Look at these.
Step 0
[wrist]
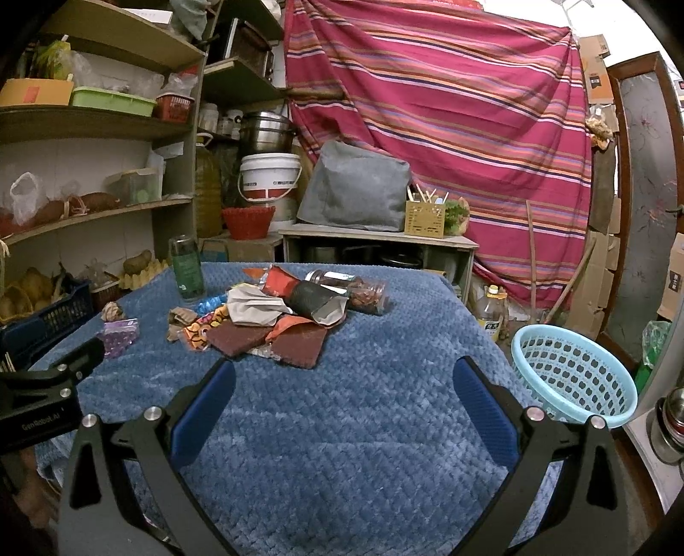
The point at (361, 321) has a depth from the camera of 41 cm.
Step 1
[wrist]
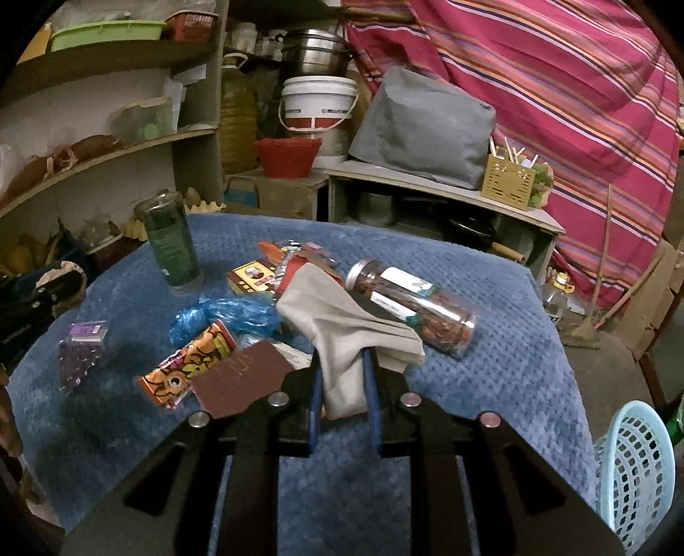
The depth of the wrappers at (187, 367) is 19 cm.
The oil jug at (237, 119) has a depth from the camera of 77 cm.
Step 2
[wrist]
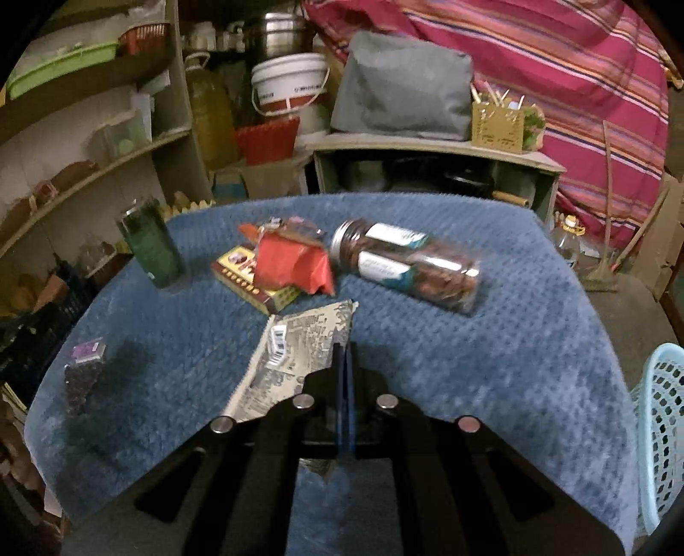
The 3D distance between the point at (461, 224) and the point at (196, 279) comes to 37 cm.
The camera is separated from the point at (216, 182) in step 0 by 106 cm.
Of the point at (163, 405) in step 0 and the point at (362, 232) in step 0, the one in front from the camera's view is the point at (163, 405) in step 0.
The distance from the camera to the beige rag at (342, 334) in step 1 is 11 cm.
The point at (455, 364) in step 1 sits 24 cm from the camera.
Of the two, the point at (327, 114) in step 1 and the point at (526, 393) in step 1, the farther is the point at (327, 114) in step 1.
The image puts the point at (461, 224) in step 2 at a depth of 33 cm.
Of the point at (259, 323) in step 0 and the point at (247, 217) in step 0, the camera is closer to the point at (259, 323) in step 0.
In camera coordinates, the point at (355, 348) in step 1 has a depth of 11 cm.
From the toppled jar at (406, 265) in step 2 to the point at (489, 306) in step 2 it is 9 cm.
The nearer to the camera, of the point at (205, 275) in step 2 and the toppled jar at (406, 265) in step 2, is the toppled jar at (406, 265) in step 2.
